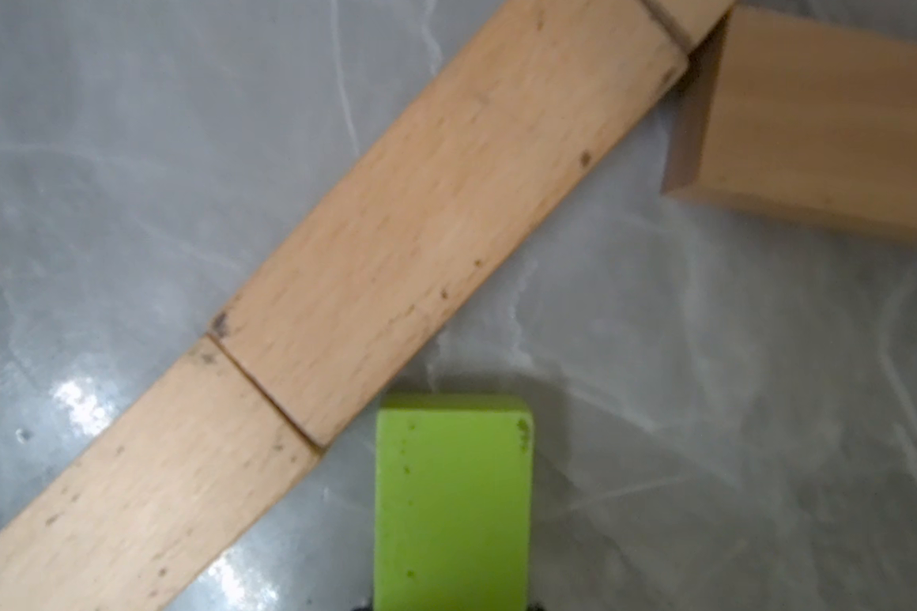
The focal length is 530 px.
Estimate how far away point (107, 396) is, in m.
0.09
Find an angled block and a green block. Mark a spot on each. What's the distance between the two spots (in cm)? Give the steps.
Angled block: at (573, 62), depth ≈ 7.5 cm
Green block: at (452, 444), depth ≈ 8.1 cm
Offset across the image ≈ 5.4 cm
Depth offset = 8.1 − 7.5 = 0.6 cm
Distance = √(offset across the image² + depth offset²) = √(5.4² + 0.6²) = 5.4 cm
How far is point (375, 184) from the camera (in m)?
0.08
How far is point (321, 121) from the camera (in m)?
0.09
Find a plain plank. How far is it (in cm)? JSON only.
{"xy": [199, 458], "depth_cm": 7.9}
